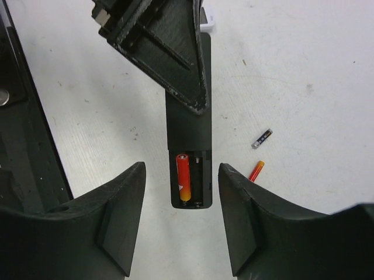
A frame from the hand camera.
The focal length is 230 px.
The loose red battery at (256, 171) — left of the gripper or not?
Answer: No.
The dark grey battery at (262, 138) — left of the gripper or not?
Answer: No.
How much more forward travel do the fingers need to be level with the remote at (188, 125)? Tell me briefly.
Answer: 4.8 cm from the fingertips.
